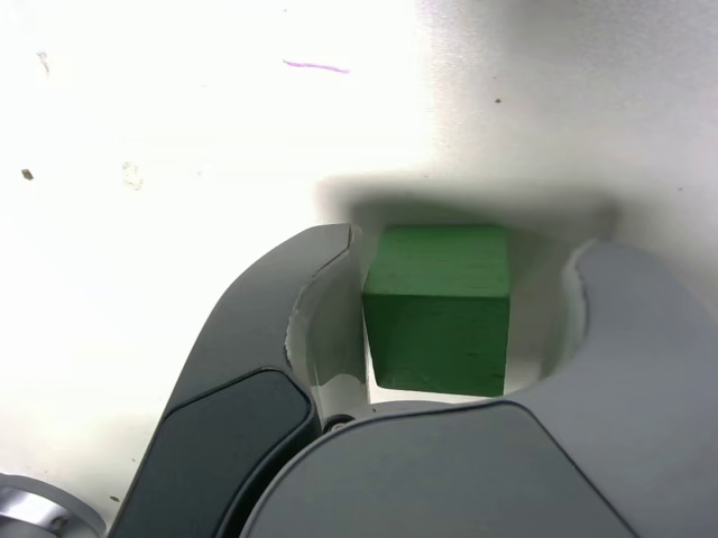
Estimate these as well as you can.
Q: Quick one: depth of the surface at 507,79?
A: approximately 11.9 centimetres
Q: How far back from the lens is the surface at 246,317?
A: approximately 8.6 centimetres
Q: How much more distant from the viewpoint is the surface at 80,243 than the surface at 394,356?
A: approximately 6.6 centimetres
Q: distance camera the surface at 398,81
A: approximately 12.6 centimetres
Q: Quick one: depth of the surface at 208,91?
A: approximately 14.0 centimetres
Q: So how far away from us is the surface at 68,443 in this picture?
A: approximately 32.2 centimetres
Q: Distance, the surface at 80,243 to the surface at 208,91?
A: approximately 10.4 centimetres
